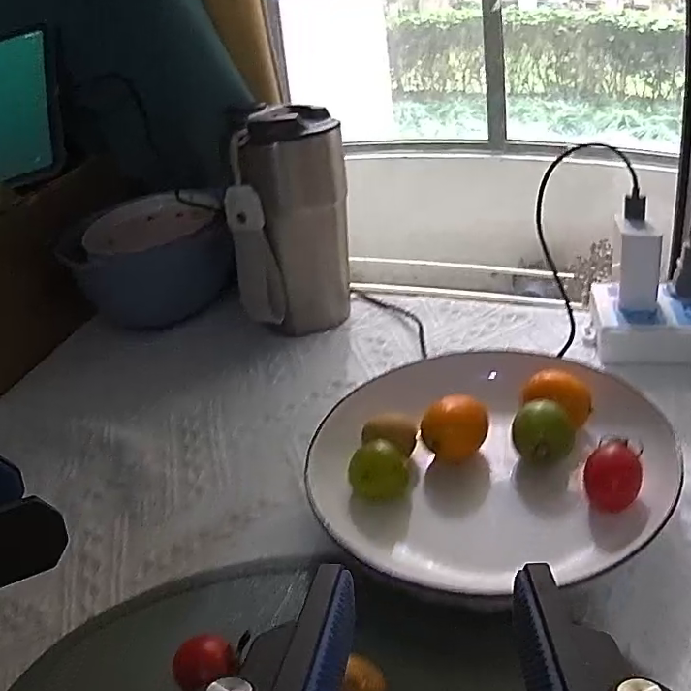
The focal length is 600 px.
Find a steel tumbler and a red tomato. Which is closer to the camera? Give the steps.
Steel tumbler: at (296, 227), depth: about 38.1 cm
Red tomato: at (612, 474), depth: about 25.8 cm
Compare the depths: 25.8 < 38.1
Closer to the camera: red tomato
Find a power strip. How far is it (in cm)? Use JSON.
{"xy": [664, 329], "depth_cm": 36.6}
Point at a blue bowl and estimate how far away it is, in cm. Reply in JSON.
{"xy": [150, 266], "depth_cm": 40.1}
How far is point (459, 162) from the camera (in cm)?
176.6
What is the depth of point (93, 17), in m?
0.405
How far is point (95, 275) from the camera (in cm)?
39.6
